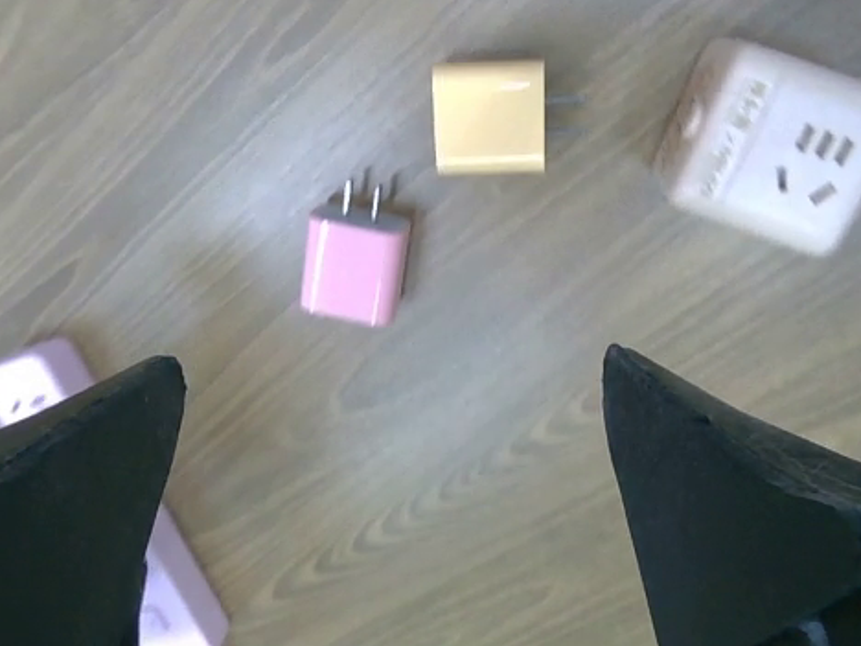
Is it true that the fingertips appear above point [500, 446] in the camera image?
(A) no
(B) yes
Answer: B
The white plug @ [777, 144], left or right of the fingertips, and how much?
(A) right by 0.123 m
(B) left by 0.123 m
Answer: A
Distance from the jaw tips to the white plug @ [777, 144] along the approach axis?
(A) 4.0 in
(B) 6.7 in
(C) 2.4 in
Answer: A
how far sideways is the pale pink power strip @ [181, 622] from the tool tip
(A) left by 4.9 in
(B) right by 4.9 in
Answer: A
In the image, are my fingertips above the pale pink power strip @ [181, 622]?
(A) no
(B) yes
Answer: B
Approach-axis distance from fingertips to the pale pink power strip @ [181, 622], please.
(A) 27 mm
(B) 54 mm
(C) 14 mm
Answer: A
